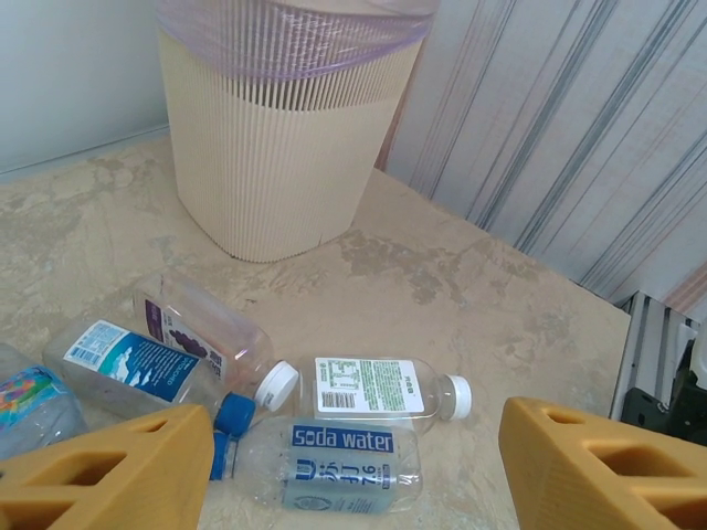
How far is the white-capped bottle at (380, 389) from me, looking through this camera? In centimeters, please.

37.5 cm.

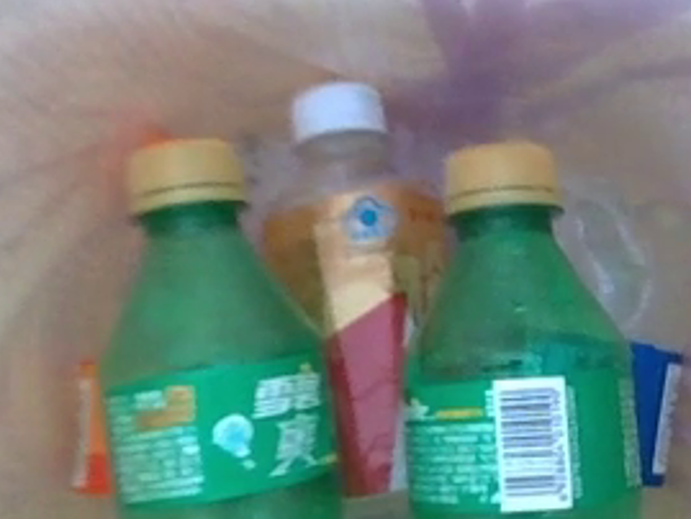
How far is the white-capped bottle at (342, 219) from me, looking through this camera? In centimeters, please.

30.0 cm.

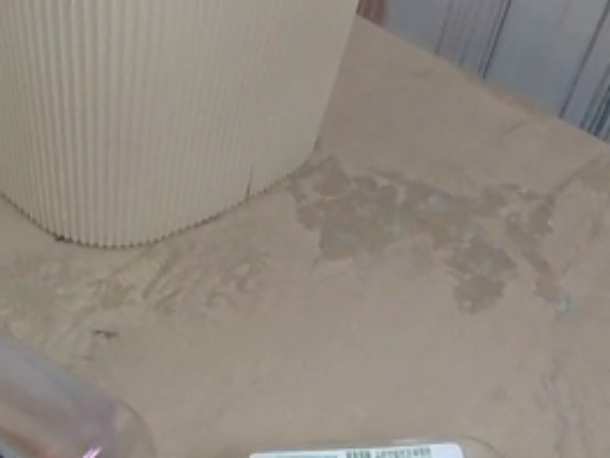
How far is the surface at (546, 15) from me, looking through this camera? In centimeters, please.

70.1 cm.

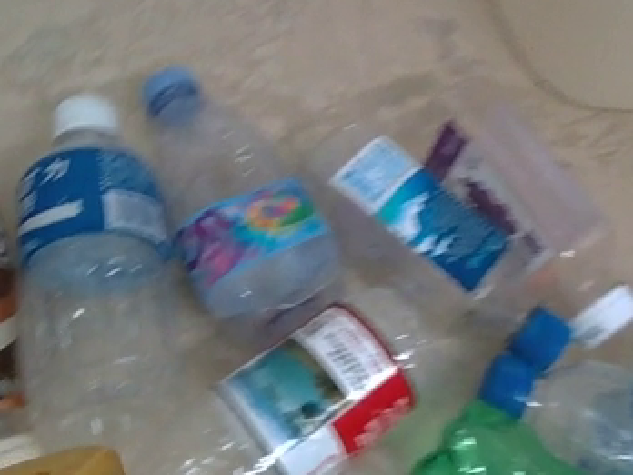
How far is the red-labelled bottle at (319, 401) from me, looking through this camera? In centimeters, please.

28.7 cm.

